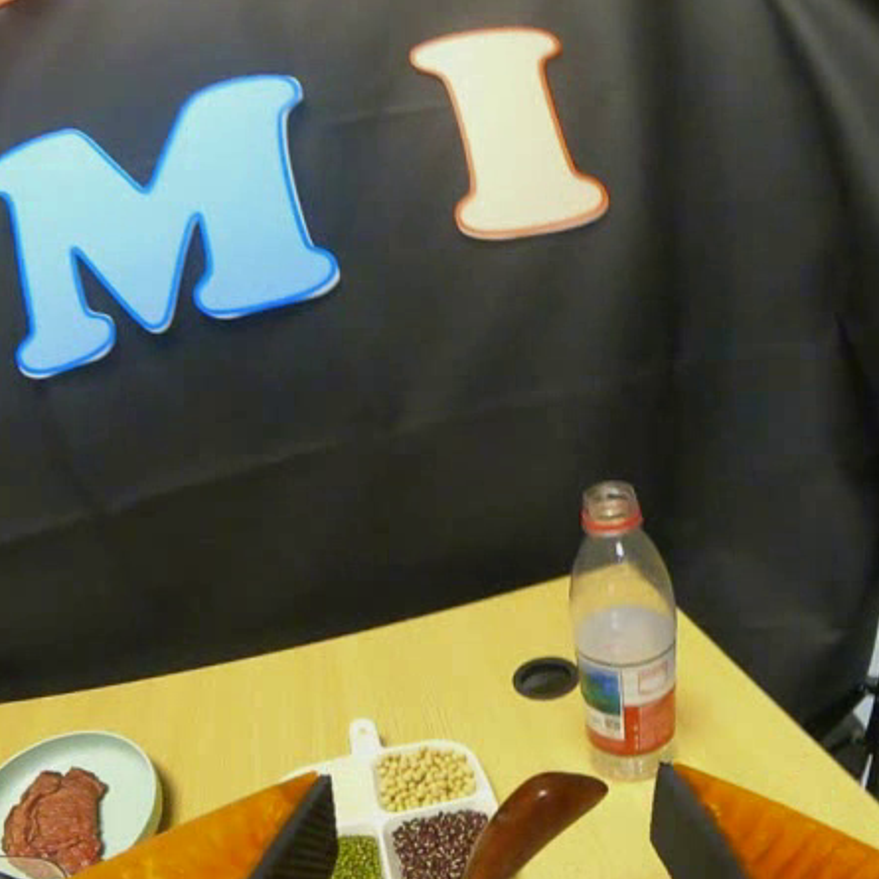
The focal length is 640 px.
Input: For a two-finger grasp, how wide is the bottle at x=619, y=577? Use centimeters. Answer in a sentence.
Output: For the bottle at x=619, y=577, the width is 5.4 cm.
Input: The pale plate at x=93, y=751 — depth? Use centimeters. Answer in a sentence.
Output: The pale plate at x=93, y=751 appears at a camera distance of 43.8 cm.
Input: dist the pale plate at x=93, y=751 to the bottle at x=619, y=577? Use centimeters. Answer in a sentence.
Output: distance from the pale plate at x=93, y=751 to the bottle at x=619, y=577 is roughly 46.9 cm
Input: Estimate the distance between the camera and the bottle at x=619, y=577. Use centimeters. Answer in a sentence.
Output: The bottle at x=619, y=577 is at a depth of 31.4 cm.
